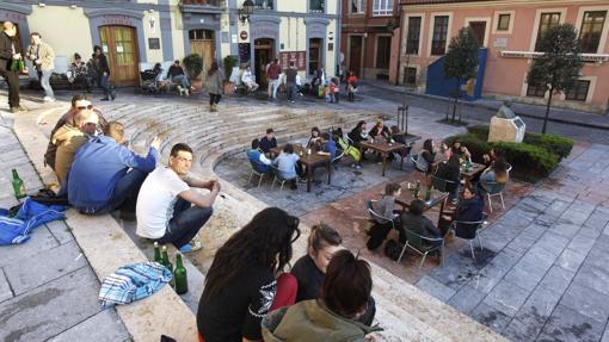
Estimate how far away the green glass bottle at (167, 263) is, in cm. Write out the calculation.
Edge pixels: (162, 247), (173, 285)
Physical size ≈ 38.1 cm
Apparent size = √((173 - 162)² + (285 - 247)²) = 40 px
Focal length ≈ 400 px
Distance from the camera = focal length · physical size / apparent size = 400 · 38.1 / 40 = 381.0 cm
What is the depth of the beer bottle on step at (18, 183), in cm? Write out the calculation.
Edge pixels: (13, 168), (22, 199)
Physical size ≈ 40.2 cm
Apparent size = √((22 - 13)² + (199 - 168)²) = 32 px
Distance from the camera = focal length · physical size / apparent size = 400 · 40.2 / 32 = 502.5 cm
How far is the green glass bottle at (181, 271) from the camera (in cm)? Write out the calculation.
Edge pixels: (178, 253), (181, 295)
Physical size ≈ 38.0 cm
Apparent size = √((181 - 178)² + (295 - 253)²) = 42 px
Distance from the camera = focal length · physical size / apparent size = 400 · 38.0 / 42 = 361.9 cm
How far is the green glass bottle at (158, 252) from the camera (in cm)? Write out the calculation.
Edge pixels: (157, 242), (158, 262)
Physical size ≈ 20.3 cm
Apparent size = √((158 - 157)² + (262 - 242)²) = 20 px
Distance from the camera = focal length · physical size / apparent size = 400 · 20.3 / 20 = 406.0 cm
